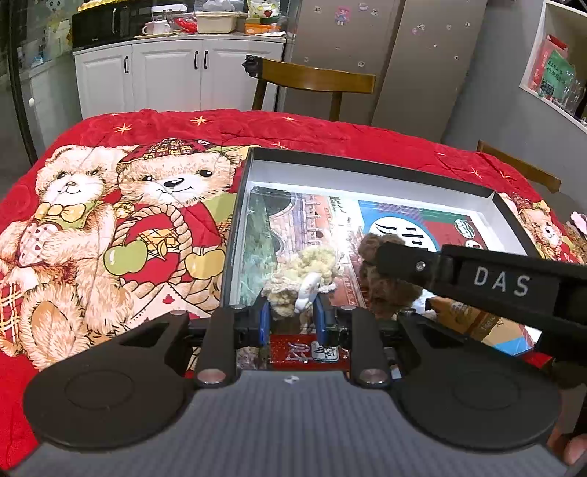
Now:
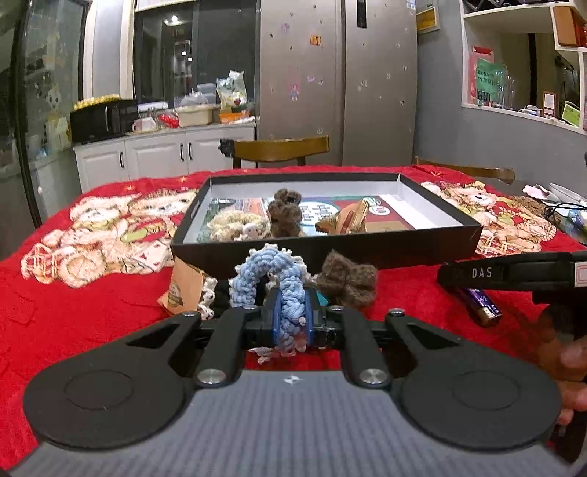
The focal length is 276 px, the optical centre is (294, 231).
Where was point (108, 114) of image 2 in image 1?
[115, 16]
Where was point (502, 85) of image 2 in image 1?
[569, 86]
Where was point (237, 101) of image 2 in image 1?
[268, 12]
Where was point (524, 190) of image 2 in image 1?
[571, 216]
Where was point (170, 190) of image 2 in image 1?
[181, 143]
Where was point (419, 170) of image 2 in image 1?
[489, 165]
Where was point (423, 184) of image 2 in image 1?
[500, 195]
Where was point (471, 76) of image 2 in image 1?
[538, 62]
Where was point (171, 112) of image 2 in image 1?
[189, 15]
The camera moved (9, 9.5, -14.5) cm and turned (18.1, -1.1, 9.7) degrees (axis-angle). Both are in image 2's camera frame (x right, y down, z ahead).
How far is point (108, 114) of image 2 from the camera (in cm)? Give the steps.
Same point in image 1: (115, 16)
Lens distortion: too large to triangulate
Depth by eye ≈ 144.3 cm
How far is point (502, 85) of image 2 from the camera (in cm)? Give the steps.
Same point in image 1: (569, 86)
Lens distortion: too large to triangulate
Depth by eye ≈ 89.3 cm
